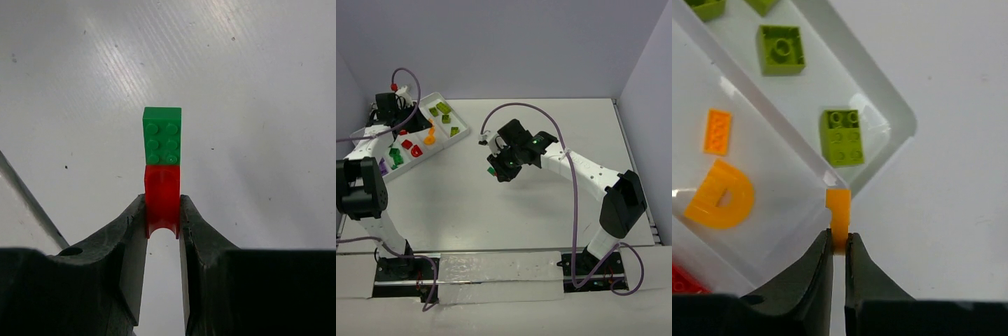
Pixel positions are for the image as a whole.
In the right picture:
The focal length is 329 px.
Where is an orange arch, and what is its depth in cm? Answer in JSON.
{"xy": [720, 194], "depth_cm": 24.6}
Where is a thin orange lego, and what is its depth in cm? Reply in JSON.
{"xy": [838, 214], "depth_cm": 13.7}
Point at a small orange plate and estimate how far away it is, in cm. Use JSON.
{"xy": [718, 132], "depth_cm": 24.5}
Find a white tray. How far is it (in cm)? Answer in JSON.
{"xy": [872, 73], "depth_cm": 28.3}
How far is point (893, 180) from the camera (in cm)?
32.5
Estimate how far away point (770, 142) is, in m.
0.269
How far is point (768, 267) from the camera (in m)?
0.267
